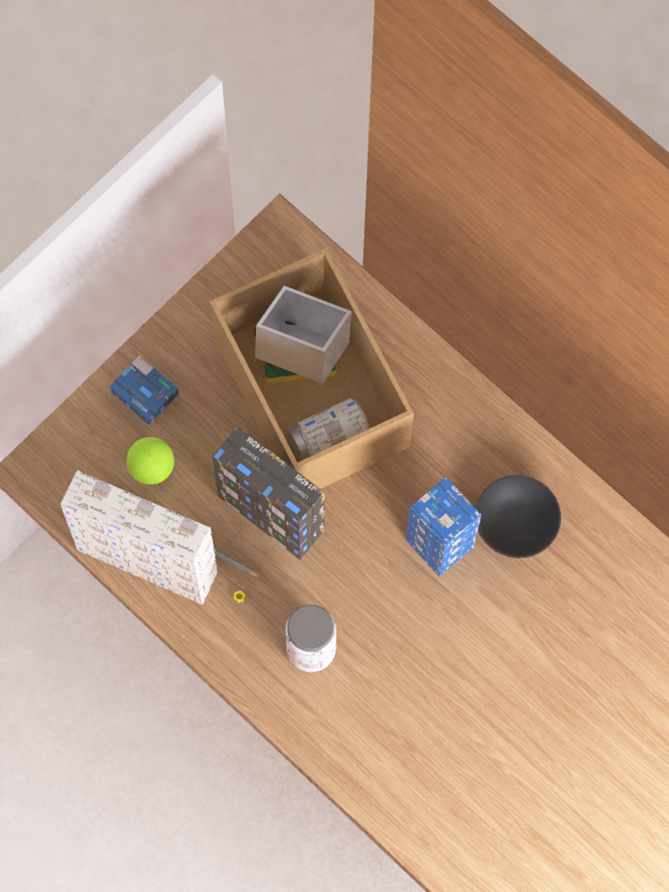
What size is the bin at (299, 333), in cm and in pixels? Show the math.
Real size ≈ 13.7 cm
Edge pixels: (261, 318), (343, 350)
Apparent size = √((343 - 261)² + (350 - 318)²) = 88 px
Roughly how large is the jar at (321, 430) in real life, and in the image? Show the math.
Real size ≈ 12.3 cm
Edge pixels: (292, 445), (363, 411)
Apparent size = √((363 - 292)² + (445 - 411)²) = 79 px
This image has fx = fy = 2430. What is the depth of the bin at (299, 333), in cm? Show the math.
Distance = focal length × real size / apparent size = 2430 × 13.7 / 88 = 378.3 cm
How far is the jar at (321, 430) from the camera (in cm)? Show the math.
Distance = focal length × real size / apparent size = 2430 × 12.3 / 79 = 378.3 cm
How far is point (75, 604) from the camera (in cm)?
469.5
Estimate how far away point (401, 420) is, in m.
3.692
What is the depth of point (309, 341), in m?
3.767
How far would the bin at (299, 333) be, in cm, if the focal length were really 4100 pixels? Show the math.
Distance = focal length × real size / apparent size = 4100 × 13.7 / 88 = 638.3 cm
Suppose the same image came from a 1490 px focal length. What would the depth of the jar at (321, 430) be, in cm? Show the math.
Distance = focal length × real size / apparent size = 1490 × 12.3 / 79 = 232.0 cm
